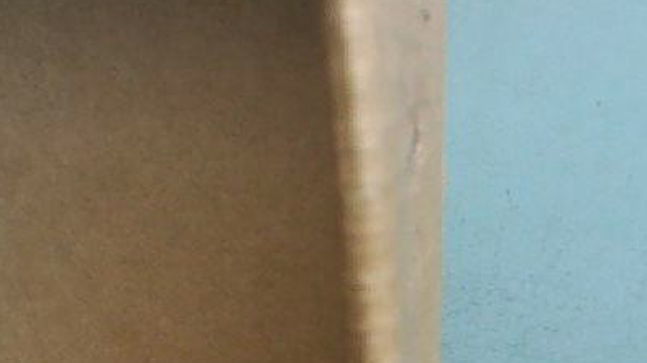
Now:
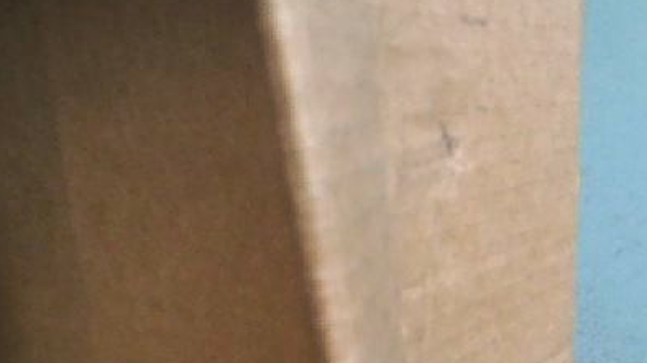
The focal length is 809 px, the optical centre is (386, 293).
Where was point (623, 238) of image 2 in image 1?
hidden
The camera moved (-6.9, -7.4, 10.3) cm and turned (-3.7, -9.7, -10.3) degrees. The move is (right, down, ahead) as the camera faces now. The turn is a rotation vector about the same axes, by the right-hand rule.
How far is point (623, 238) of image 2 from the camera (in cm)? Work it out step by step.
Match in image 1: hidden, so can't triangulate
Estimated depth: about 38.2 cm
